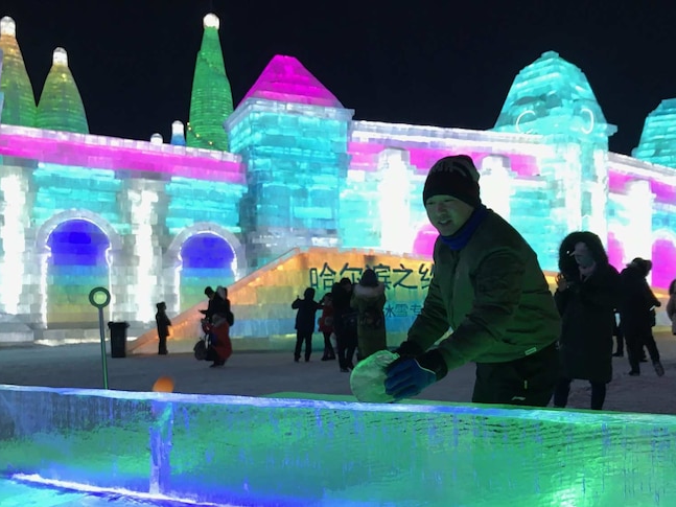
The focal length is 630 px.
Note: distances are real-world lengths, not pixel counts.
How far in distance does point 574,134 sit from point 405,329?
12115 millimetres

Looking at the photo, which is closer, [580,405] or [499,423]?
[499,423]

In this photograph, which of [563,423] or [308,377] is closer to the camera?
[563,423]

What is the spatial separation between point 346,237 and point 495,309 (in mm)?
17965

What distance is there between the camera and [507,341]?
2242 millimetres

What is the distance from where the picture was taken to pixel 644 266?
285 inches

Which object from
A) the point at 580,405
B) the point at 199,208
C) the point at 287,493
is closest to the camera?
the point at 287,493

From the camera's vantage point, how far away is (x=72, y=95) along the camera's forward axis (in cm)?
2378

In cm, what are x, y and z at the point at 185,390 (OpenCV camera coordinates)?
(-166, 149, 693)

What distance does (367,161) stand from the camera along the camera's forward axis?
20324mm

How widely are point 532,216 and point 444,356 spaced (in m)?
21.0

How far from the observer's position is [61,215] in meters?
16.5

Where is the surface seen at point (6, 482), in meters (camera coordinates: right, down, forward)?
(-1.41, 0.97, 2.74)

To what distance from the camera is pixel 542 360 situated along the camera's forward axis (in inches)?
91.3

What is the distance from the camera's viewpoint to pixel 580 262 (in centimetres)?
411

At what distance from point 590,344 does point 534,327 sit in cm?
207

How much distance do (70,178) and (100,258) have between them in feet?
7.31

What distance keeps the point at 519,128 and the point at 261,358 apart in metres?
15.7

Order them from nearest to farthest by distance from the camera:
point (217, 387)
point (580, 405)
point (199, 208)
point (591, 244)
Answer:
point (591, 244), point (580, 405), point (217, 387), point (199, 208)

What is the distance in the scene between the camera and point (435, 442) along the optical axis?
188 centimetres

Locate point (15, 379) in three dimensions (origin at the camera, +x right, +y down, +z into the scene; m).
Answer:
(-4.04, 1.58, 8.07)

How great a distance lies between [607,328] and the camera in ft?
13.5

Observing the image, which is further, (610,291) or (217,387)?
(217,387)
